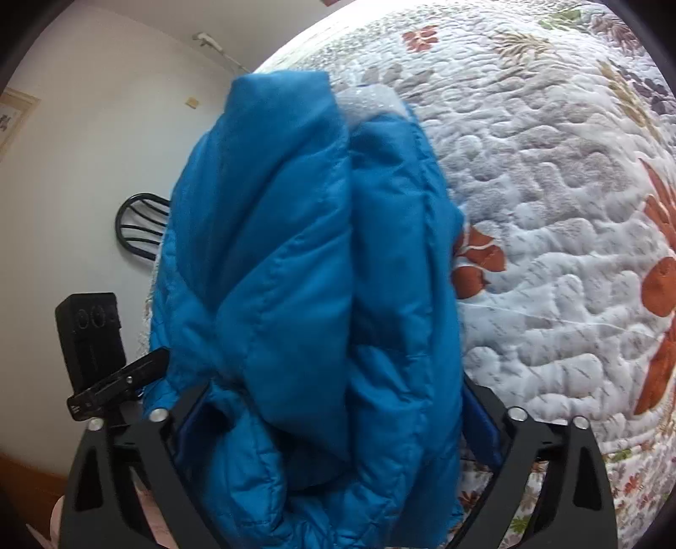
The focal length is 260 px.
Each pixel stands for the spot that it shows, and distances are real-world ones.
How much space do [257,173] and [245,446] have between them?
9.1 centimetres

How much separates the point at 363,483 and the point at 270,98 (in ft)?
0.425

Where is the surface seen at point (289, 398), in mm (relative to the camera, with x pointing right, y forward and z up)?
(-14, 72, -33)

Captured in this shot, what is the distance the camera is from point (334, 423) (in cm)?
7.5

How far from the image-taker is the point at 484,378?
0.099 metres

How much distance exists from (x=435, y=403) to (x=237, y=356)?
64 millimetres

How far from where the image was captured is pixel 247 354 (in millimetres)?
74

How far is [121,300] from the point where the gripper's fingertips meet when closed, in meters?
1.405

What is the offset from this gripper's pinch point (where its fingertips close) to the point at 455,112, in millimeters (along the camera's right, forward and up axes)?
(85, 15, 165)

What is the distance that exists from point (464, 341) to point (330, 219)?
0.283 ft

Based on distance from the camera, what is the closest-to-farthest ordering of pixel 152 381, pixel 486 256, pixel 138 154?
pixel 486 256 → pixel 152 381 → pixel 138 154

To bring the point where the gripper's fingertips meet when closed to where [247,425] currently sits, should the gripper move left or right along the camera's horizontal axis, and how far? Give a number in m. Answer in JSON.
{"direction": "left", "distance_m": 0.033}

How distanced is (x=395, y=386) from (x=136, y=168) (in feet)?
5.463

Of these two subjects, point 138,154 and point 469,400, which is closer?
point 469,400

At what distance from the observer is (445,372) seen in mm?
74

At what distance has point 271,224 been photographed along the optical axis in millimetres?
70

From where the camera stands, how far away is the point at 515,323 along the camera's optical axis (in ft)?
0.316

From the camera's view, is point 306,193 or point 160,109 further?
point 160,109

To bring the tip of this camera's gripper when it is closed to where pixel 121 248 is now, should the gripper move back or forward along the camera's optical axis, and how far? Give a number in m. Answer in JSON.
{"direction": "forward", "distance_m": 0.859}

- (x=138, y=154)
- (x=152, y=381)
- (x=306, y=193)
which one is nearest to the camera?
(x=306, y=193)

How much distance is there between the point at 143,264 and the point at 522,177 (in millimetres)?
1504

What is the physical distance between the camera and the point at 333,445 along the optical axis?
7.5 cm

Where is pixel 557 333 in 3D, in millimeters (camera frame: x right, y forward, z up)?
(96, 82, -20)

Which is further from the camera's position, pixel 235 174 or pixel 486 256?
pixel 486 256

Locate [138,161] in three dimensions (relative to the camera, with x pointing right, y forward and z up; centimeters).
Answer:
(-114.8, 103.4, 73.4)

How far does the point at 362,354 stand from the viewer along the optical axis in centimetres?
7.7

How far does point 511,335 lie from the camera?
0.096 meters
